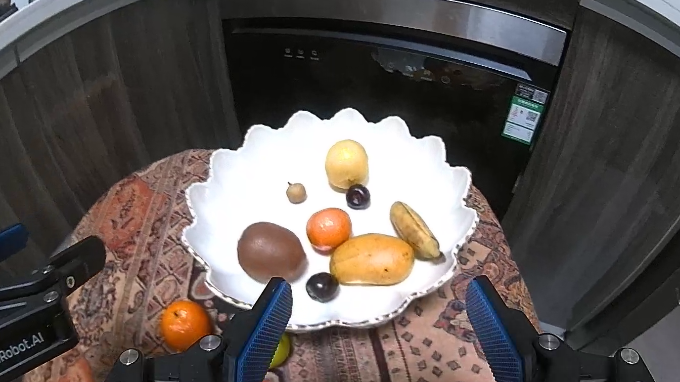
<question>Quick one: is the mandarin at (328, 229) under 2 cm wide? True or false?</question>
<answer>false</answer>
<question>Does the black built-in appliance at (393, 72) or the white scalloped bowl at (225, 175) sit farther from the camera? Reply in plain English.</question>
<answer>The black built-in appliance.</answer>
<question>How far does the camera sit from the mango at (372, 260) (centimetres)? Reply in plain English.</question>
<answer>The mango at (372, 260) sits about 25.9 cm away.</answer>
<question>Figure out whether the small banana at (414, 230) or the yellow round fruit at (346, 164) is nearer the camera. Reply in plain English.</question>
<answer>I'd say the small banana.</answer>
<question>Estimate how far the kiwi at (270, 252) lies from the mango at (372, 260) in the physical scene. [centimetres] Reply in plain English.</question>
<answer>I'd say 8.8 cm.</answer>
